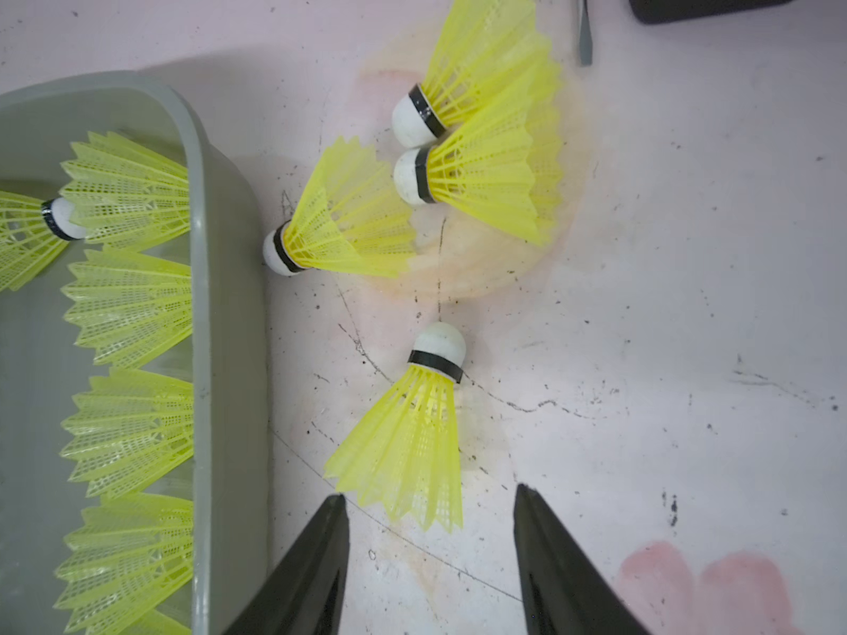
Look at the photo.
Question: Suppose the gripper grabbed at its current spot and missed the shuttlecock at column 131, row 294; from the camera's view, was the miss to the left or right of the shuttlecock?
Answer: right

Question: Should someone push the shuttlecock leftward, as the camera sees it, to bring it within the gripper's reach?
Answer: no

